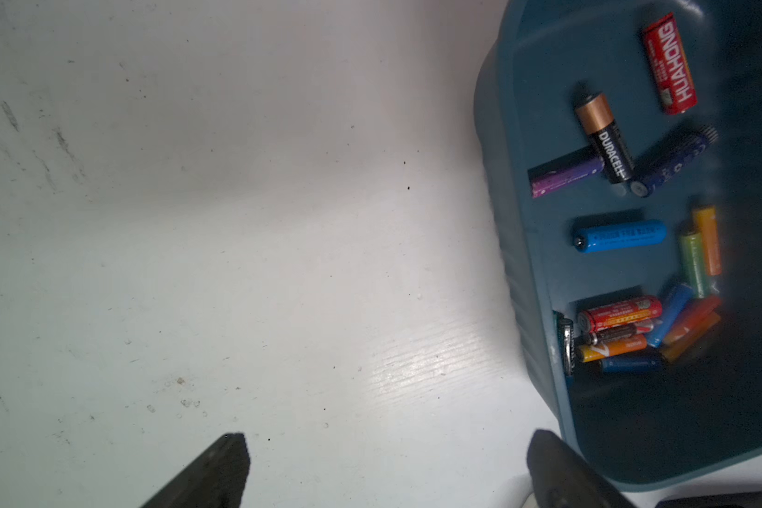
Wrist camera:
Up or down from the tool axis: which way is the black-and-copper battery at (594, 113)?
up
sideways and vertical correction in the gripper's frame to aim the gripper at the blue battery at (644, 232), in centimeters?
right: 15.1 centimeters, up: 2.3 centimeters
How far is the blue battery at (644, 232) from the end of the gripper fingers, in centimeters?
19.0 centimeters
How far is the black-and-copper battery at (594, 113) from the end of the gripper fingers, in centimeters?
18.6 centimeters
